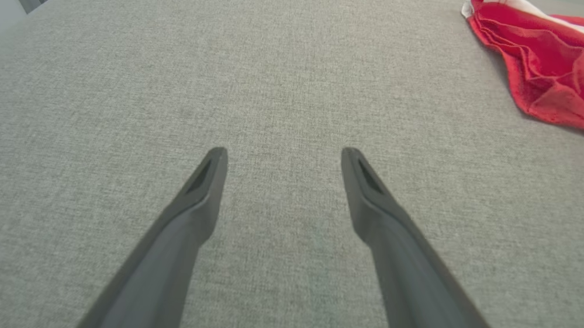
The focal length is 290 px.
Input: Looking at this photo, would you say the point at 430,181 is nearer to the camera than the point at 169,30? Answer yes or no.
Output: Yes
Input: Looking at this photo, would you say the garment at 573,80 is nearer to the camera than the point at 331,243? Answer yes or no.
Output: No
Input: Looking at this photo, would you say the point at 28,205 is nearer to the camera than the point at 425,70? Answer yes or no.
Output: Yes
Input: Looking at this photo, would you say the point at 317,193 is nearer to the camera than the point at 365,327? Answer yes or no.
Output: No
